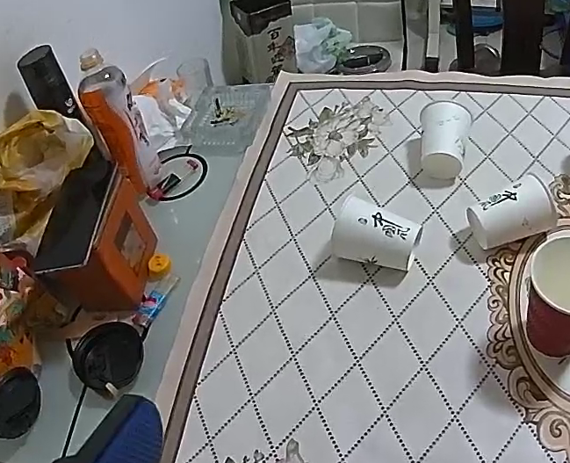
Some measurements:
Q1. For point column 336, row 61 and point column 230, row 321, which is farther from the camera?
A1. point column 336, row 61

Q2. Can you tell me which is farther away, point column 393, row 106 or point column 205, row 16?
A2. point column 205, row 16

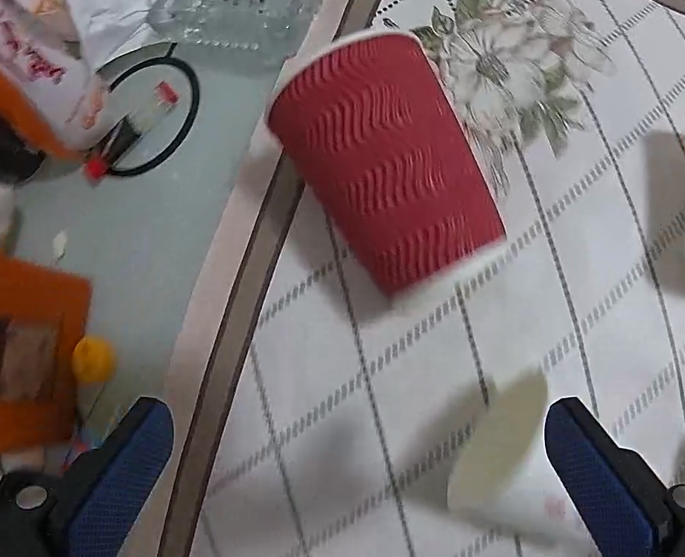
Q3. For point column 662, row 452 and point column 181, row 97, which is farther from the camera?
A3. point column 181, row 97

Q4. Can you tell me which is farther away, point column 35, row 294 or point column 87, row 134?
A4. point column 87, row 134

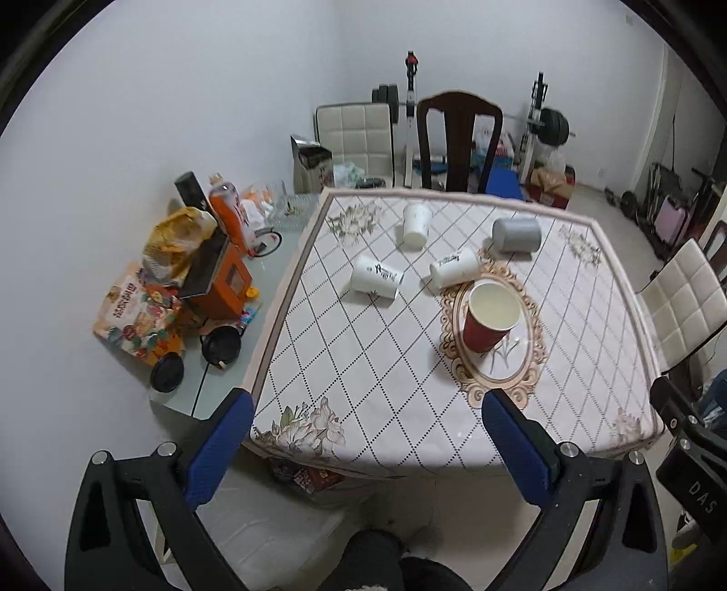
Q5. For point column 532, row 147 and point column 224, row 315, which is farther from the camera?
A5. point column 532, row 147

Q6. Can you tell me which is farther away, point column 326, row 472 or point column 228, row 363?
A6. point column 326, row 472

